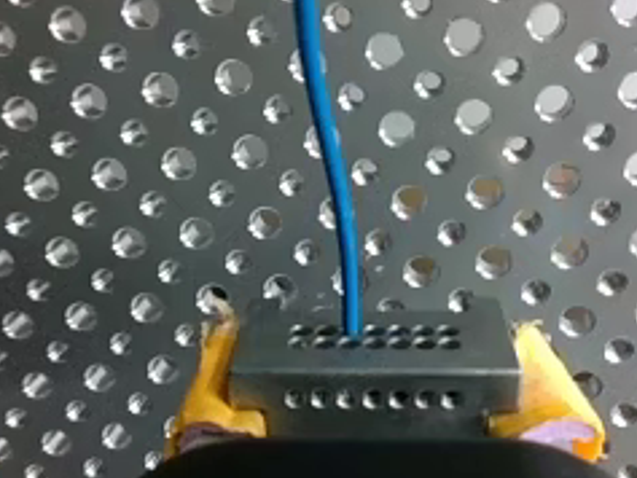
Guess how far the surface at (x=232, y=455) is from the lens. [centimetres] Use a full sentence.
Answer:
The surface at (x=232, y=455) is at a depth of 8.3 centimetres.
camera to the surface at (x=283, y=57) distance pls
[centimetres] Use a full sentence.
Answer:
The estimated depth of the surface at (x=283, y=57) from the camera is 20.9 centimetres.
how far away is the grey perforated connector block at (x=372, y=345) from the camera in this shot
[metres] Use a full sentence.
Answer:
The grey perforated connector block at (x=372, y=345) has a depth from the camera of 0.121 metres.
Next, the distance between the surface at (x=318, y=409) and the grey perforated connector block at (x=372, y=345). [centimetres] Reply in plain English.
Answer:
Straight-line distance, the surface at (x=318, y=409) to the grey perforated connector block at (x=372, y=345): 1.3 centimetres.
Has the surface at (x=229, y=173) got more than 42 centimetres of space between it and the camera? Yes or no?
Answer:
no
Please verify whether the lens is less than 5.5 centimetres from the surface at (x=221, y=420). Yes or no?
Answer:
no
